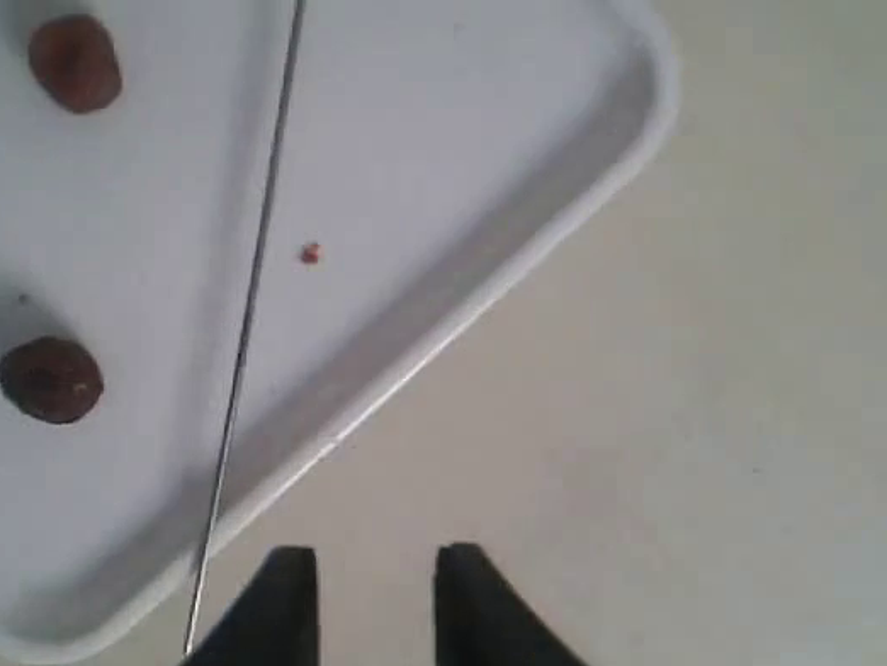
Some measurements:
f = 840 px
Q1. Going by the photo, to move the white tray at (x=461, y=128) to where the metal skewer at (x=288, y=80) is, would you go right or left?
A1. left

Q2. Should the gripper be moved down or up in the picture so that it moves away from the metal skewer at (x=288, y=80)?
A2. down

Q3. Will the fingertips go beyond the metal skewer at (x=288, y=80) if the gripper is pushed forward 7 centimetres? Return a boolean.
A3. false

